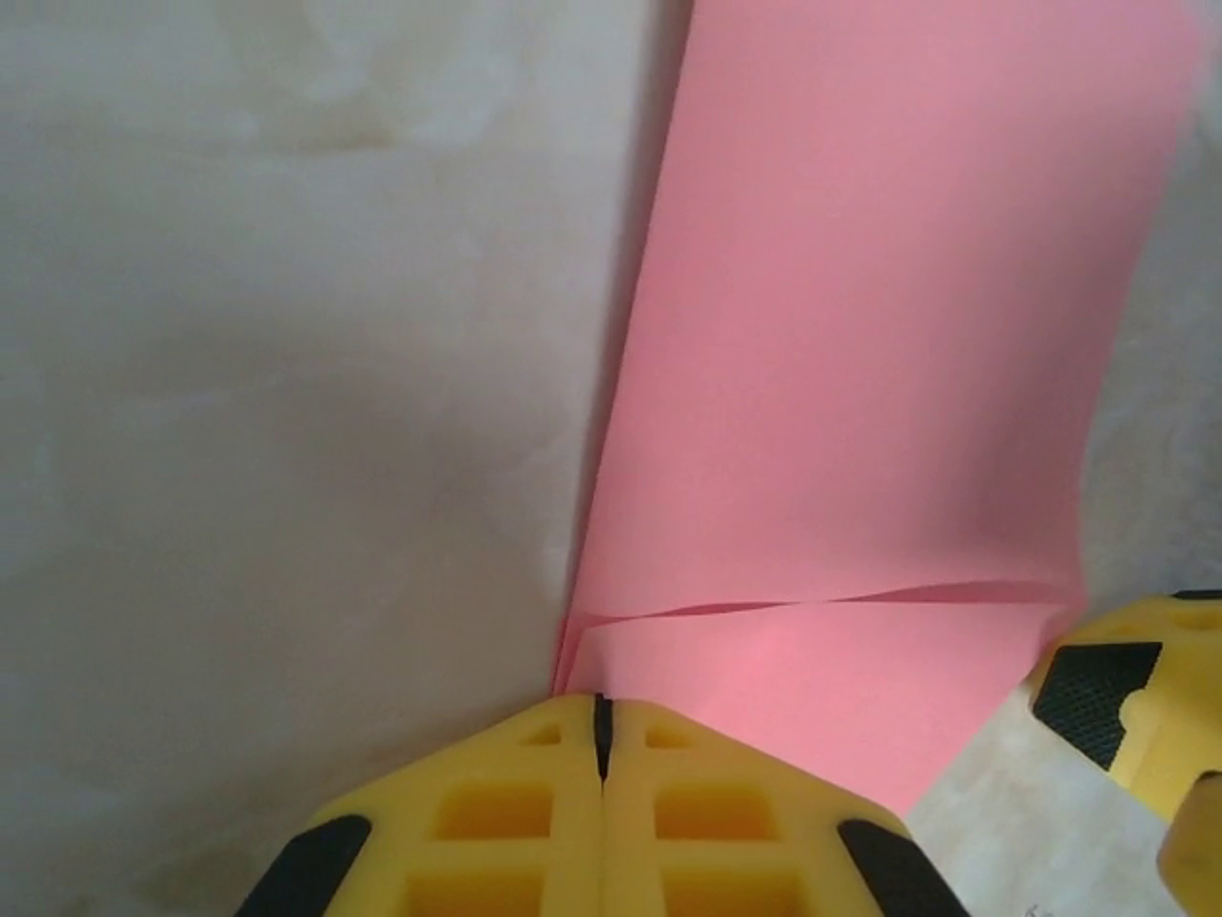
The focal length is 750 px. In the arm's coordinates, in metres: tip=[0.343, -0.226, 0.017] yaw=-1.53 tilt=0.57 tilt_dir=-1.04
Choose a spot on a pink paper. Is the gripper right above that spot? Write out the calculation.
Pink paper: pixel (905, 205)
Spot straight below the gripper: (594, 728)
Error right in the picture: about 0.047 m
Error up in the picture: about 0.067 m
Picture right, in the arm's axes = (cos(yaw), sin(yaw)) = (cos(-1.53), sin(-1.53)) = (0.041, -0.999)
Picture up, in the arm's axes = (-sin(yaw), cos(yaw)) = (0.999, 0.041)
Move = error right * picture right + error up * picture up = 0.047 * (0.041, -0.999) + 0.067 * (0.999, 0.041) = (0.069, -0.044) m
New position = tip + move = (0.343, -0.226) + (0.069, -0.044) = (0.412, -0.270) m
Distance to move = sqrt(0.069^2 + (-0.044)^2) = 0.082 m
Lined up (within 0.02 m)? 0.082 >= 0.02, so no
